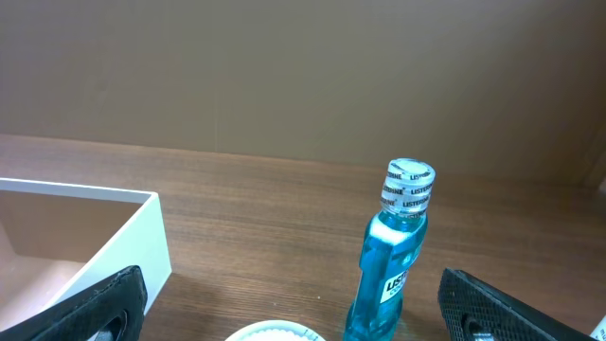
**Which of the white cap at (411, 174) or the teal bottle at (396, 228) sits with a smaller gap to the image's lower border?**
the teal bottle

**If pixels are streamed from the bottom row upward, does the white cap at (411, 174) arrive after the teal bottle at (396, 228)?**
yes

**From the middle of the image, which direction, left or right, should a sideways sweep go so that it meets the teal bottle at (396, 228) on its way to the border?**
right

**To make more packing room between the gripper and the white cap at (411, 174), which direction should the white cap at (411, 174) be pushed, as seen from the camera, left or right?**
right

